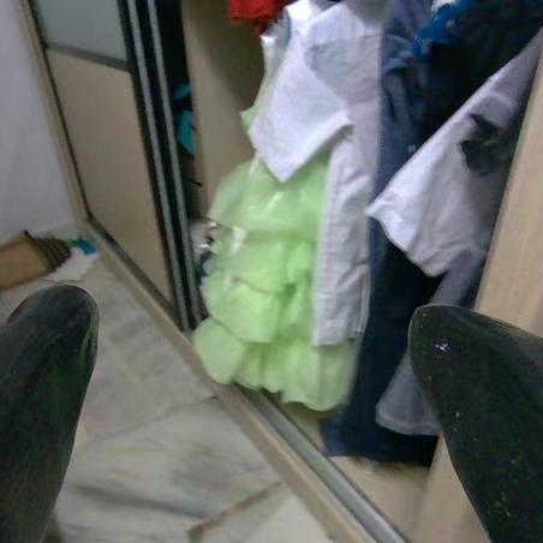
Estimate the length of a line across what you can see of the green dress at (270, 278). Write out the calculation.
Real span ≈ 39.1 cm
Edge pixels: (260, 158), (280, 396)
Apparent span = √((280 − 260)² + (396 − 158)²) = 239 px
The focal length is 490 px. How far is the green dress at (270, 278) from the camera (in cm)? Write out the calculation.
Depth = focal length × real span / apparent span = 490 × 39.1 / 239 = 80.2 cm
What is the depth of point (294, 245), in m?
0.733
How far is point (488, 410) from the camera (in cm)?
7.6
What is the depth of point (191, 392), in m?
1.165
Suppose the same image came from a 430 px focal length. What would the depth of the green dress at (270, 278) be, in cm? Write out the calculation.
Depth = focal length × real span / apparent span = 430 × 39.1 / 239 = 70.3 cm
